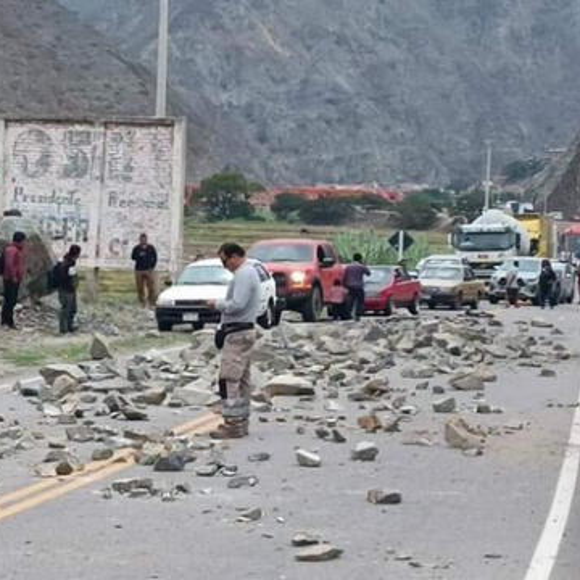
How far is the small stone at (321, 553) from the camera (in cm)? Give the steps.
Opposite edges: (293, 555), (343, 550)
Physical size ≈ 27.5 cm
Size in the image = √((343 - 293)² + (555 - 550)²) = 50 px
Focal length ≈ 1800 px
Distance from the camera = focal length × physical size / size in the image = 1800 × 27.5 / 50 = 990.0 cm
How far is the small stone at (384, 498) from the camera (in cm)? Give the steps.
Opposite edges: (366, 496), (402, 497)
Physical size ≈ 24.1 cm
Size in the image = √((402 - 366)² + (497 - 496)²) = 36 px
Distance from the camera = focal length × physical size / size in the image = 1800 × 24.1 / 36 = 1205.0 cm
